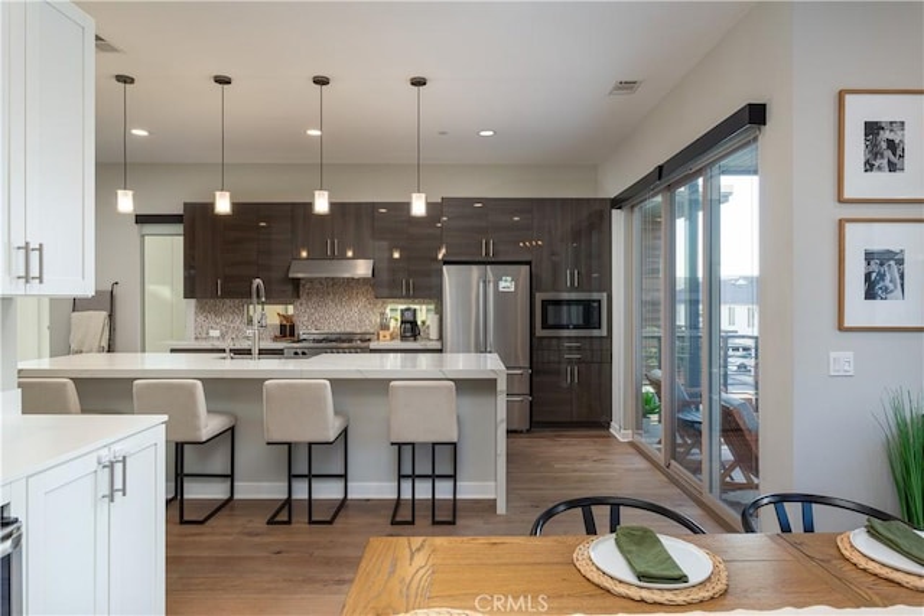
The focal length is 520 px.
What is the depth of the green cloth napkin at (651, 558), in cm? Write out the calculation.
Edge pixels: (624, 525), (667, 583)
Physical size: about 16.4 cm
Apparent size = sqrt((667 - 624)^2 + (583 - 525)^2) = 72 px
Depth = focal length * physical size / apparent size = 520 * 16.4 / 72 = 118.4 cm
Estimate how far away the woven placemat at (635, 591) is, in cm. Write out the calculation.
Edge pixels: (572, 561), (728, 581)
Physical size: about 32.8 cm
Apparent size = sqrt((728 - 572)^2 + (581 - 561)^2) = 157 px
Depth = focal length * physical size / apparent size = 520 * 32.8 / 157 = 108.6 cm
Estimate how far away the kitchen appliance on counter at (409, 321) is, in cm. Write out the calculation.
Edge pixels: (409, 306), (409, 340)
Physical size: about 38.2 cm
Apparent size = 340 - 306 = 34 px
Depth = focal length * physical size / apparent size = 520 * 38.2 / 34 = 584.2 cm
